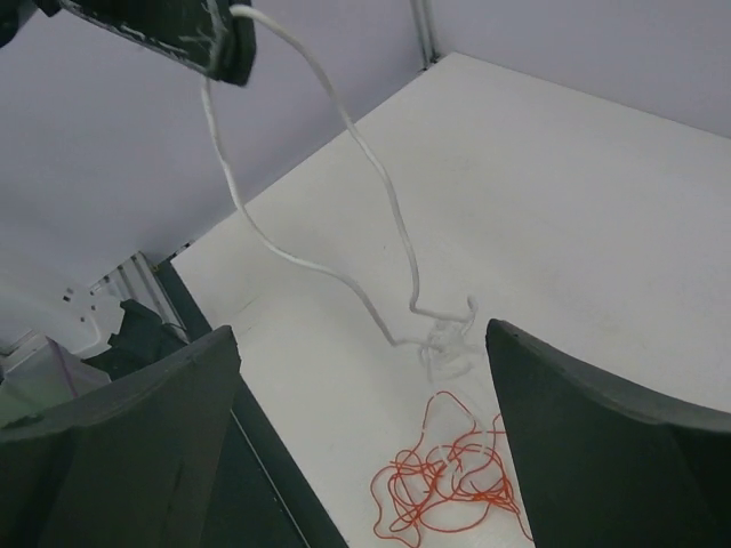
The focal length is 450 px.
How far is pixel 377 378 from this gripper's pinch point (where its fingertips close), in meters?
0.41

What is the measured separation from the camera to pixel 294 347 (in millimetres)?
602

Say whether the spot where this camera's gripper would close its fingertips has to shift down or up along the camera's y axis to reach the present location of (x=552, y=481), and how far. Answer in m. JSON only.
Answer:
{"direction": "down", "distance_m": 0.028}

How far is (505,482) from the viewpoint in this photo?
43.6cm

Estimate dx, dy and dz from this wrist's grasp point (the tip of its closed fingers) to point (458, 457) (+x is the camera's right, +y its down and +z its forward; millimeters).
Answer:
(97, 168, 314)

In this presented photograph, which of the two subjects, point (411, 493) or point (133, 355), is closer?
point (411, 493)

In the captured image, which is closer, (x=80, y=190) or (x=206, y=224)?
(x=80, y=190)

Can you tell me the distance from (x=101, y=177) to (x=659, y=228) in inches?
32.31

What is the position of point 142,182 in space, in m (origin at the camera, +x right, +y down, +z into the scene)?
(-0.387, -0.169, 0.762)

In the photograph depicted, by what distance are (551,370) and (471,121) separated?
2.449 ft

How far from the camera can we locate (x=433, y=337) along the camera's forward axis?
552mm

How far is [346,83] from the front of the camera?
35.19 inches

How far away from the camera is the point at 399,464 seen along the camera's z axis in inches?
18.73

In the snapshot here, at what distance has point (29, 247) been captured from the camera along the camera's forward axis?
71.2 cm

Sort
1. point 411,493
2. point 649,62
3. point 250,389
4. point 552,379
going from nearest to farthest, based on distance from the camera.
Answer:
point 552,379
point 411,493
point 250,389
point 649,62

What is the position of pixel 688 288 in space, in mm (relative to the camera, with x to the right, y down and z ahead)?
(361, 9, 496)

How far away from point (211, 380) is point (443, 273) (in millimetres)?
504

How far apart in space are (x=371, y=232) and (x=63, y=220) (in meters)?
0.51

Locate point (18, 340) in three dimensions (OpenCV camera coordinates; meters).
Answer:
(-0.608, 0.106, 0.770)

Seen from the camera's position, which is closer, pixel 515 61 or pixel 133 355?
pixel 133 355

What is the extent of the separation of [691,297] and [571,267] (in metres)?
0.13

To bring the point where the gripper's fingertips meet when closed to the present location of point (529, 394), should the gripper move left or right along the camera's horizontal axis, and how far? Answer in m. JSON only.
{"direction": "right", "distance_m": 0.043}

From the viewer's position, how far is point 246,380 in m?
0.59

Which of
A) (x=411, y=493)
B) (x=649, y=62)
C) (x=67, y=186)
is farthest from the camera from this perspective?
(x=67, y=186)

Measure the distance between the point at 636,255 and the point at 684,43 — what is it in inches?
11.48

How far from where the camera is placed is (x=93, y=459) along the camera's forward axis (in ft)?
0.23

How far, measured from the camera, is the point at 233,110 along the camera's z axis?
0.79 m
